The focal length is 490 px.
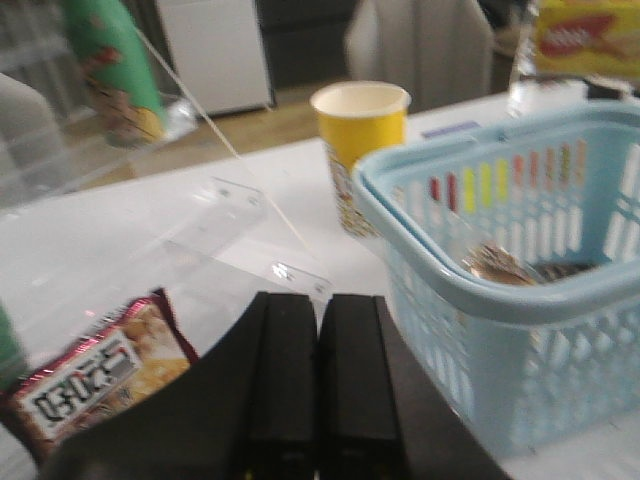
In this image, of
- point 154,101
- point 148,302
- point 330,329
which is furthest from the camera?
point 154,101

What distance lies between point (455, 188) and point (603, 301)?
21.7 centimetres

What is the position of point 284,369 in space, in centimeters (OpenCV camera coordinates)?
(-0.6, 2.7, 8.6)

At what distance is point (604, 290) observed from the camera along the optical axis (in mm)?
280

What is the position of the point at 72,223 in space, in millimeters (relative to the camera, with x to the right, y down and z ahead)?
(-397, 9, 790)

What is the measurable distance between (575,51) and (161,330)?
2.158 feet

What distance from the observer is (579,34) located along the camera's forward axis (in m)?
0.68

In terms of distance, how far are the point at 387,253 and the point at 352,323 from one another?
1.144ft

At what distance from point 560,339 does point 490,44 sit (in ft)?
4.90

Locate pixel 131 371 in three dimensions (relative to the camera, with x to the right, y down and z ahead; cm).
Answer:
(-14.6, 11.9, 38.1)

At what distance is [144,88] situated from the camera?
485 mm

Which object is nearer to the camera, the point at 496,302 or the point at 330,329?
the point at 330,329

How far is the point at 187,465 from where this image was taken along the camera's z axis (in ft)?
0.20

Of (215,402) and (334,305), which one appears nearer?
(215,402)

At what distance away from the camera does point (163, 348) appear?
0.40 m

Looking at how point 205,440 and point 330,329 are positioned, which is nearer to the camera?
point 205,440

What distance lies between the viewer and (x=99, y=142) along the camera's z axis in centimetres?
45.5

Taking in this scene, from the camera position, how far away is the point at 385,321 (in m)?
0.10

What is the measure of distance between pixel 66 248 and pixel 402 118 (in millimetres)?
519

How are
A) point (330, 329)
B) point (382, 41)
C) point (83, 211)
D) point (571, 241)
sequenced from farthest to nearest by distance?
point (382, 41) > point (83, 211) > point (571, 241) > point (330, 329)

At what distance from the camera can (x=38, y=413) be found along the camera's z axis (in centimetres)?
33.3

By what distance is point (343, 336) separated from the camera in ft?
0.31

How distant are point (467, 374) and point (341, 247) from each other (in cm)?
31.6
